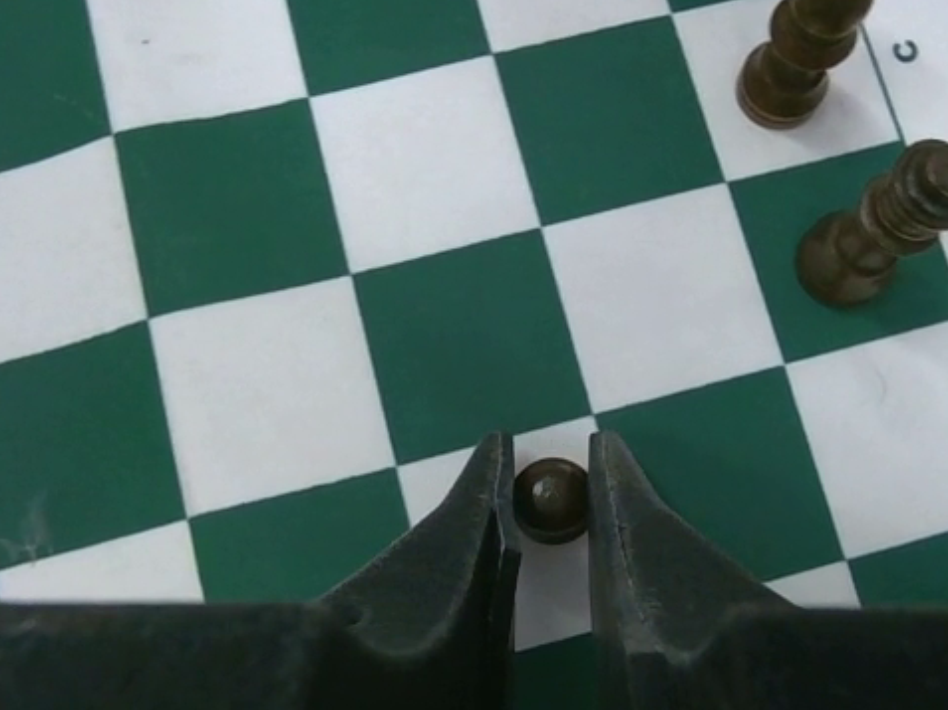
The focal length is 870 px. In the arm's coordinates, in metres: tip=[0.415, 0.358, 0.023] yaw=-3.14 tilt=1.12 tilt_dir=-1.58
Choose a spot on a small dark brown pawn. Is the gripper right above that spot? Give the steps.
Small dark brown pawn: at (549, 492)
Spot straight below the gripper: (553, 454)
Error right in the image ≈ -0.001 m
Error up in the image ≈ -0.007 m
Image right, in the arm's axes = (cos(yaw), sin(yaw)) = (cos(-3.14), sin(-3.14)) = (-1.000, -0.002)
Image up, in the arm's axes = (-sin(yaw), cos(yaw)) = (0.002, -1.000)
Move = error right · image right + error up · image up = -0.001 · (-1.000, -0.002) + (-0.007) · (0.002, -1.000) = (0.001, 0.007) m
New position = tip + move = (0.415, 0.358) + (0.001, 0.007) = (0.416, 0.365) m
Length of the move = √(0.001² + 0.007²) = 0.007 m
Lined up (within 0.02 m)? 0.007 < 0.02, so yes
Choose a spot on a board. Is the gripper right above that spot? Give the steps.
Board: at (245, 179)
Spot straight below the gripper: (553, 454)
Error right in the image ≈ -0.059 m
Error up in the image ≈ 0.052 m
Image right, in the arm's axes = (cos(yaw), sin(yaw)) = (cos(-3.14), sin(-3.14)) = (-1.000, -0.002)
Image up, in the arm's axes = (-sin(yaw), cos(yaw)) = (0.002, -1.000)
Move = error right · image right + error up · image up = -0.059 · (-1.000, -0.002) + 0.052 · (0.002, -1.000) = (0.059, -0.052) m
New position = tip + move = (0.415, 0.358) + (0.059, -0.052) = (0.474, 0.306) m
Length of the move = √(0.059² + (-0.052)²) = 0.079 m
Lined up (within 0.02 m)? 0.079 ≥ 0.02, so no
